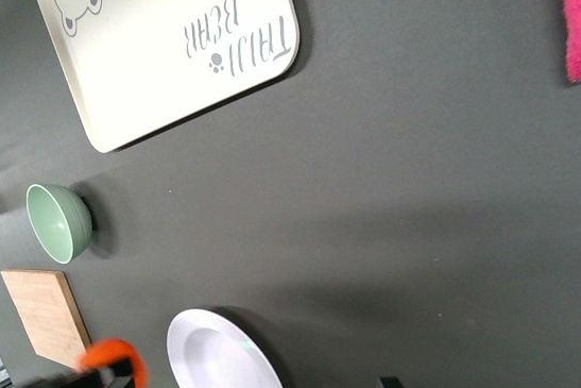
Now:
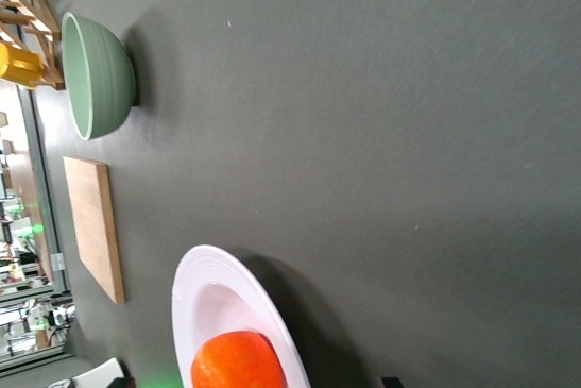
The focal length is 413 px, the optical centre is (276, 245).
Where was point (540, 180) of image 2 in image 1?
[323, 254]
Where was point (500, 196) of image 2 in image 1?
[313, 261]
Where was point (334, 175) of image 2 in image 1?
[249, 261]
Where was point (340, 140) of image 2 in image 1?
[247, 246]
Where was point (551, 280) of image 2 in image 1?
[337, 286]
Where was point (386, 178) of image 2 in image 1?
[272, 259]
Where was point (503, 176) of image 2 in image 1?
[312, 254]
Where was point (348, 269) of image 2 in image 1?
[267, 301]
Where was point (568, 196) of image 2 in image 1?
[331, 258]
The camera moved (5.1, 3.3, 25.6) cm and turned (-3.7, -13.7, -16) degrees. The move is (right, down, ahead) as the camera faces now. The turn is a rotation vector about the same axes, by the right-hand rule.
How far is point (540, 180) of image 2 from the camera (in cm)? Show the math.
In image 1: (323, 254)
Lens distortion: small
With the camera's turn undone = (323, 254) rotated by (3.7, 13.7, 16) degrees = (426, 255)
Shift in x = 426 - 540 = -114 px
Pixels from centre = 426 - 276 = 150 px
Depth = (focal length · move right - pixels from centre · move ahead) / shift = (413 · 5.1 - 150 · 25.6) / (-114) = (2106.3 - 3840) / (-114) = -1733.7 / (-114) = 15.2 cm
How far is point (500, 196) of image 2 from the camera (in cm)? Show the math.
In image 1: (313, 261)
Lens distortion: small
With the camera's turn undone = (313, 261) rotated by (3.7, 13.7, 16) degrees = (413, 259)
Shift in x = 413 - 500 = -87 px
Pixels from centre = 413 - 276 = 137 px
Depth = (focal length · move right - pixels from centre · move ahead) / shift = (413 · 5.1 - 137 · 25.6) / (-87) = (2106.3 - 3507.2) / (-87) = -1400.9 / (-87) = 16.1 cm
